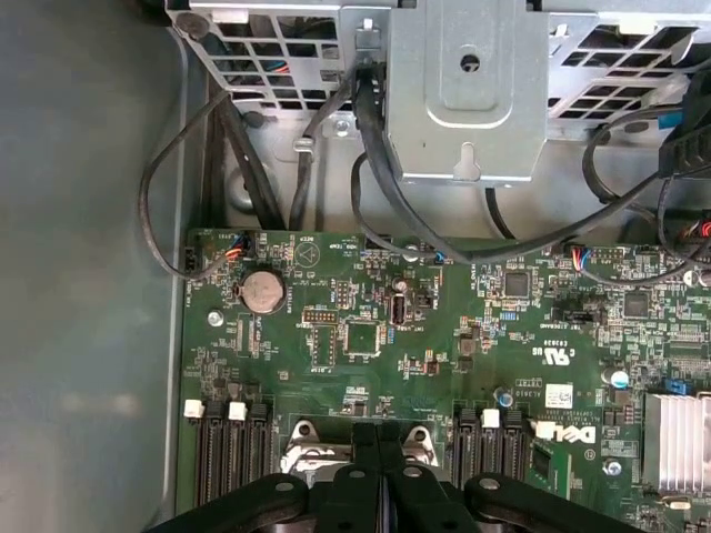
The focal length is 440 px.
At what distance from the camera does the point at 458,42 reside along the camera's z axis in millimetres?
134

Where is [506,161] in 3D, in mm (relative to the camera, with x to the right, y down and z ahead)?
(46, -33, 133)

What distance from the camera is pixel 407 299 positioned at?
0.698ft

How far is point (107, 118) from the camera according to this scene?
0.504 ft

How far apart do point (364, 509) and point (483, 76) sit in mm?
123

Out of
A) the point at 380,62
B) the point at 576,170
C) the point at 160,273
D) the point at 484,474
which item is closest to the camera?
the point at 484,474

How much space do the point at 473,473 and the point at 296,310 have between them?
0.115 m

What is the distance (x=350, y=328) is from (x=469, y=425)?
7.2 centimetres

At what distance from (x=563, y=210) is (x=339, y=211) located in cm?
11.6

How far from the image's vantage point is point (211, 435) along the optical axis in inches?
8.45

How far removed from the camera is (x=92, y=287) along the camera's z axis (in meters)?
0.150

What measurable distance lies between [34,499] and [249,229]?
13.3 cm

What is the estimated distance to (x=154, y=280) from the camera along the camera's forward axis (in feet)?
0.633

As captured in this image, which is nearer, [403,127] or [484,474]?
[484,474]

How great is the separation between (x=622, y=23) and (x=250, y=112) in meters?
0.164

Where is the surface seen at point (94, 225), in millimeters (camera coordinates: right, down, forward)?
(-88, -16, 149)

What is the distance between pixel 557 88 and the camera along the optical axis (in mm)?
187

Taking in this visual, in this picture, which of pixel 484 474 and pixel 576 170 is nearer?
pixel 484 474

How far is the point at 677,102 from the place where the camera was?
7.47 inches

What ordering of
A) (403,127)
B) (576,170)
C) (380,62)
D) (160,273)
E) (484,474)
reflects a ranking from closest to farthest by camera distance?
(484,474), (403,127), (380,62), (160,273), (576,170)

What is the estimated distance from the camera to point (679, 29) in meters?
0.142

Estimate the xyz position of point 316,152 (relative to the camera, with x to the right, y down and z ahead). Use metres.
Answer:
(-0.019, -0.063, 0.233)

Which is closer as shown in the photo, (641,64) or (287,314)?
(641,64)
